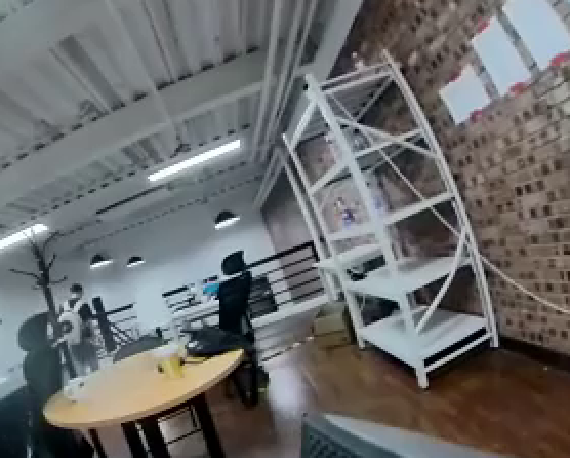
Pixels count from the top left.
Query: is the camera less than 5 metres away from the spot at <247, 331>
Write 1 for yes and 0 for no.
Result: 1
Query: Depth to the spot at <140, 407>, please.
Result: 0.85 metres.
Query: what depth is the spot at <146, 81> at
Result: Looks like 2.51 metres.
